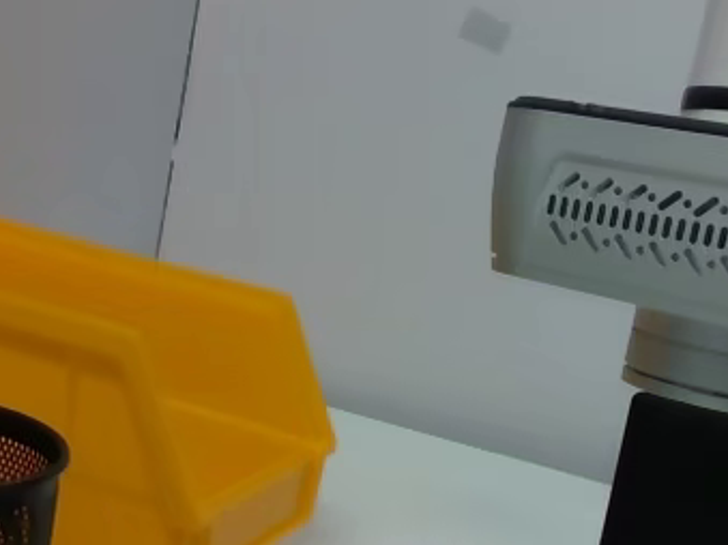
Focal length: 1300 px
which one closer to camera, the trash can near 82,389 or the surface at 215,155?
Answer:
The trash can near 82,389.
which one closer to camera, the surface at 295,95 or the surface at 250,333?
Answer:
The surface at 250,333.
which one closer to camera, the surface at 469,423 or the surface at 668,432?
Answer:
The surface at 668,432.
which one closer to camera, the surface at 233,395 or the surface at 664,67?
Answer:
The surface at 233,395.
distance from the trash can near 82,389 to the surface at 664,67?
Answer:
19.6 inches.
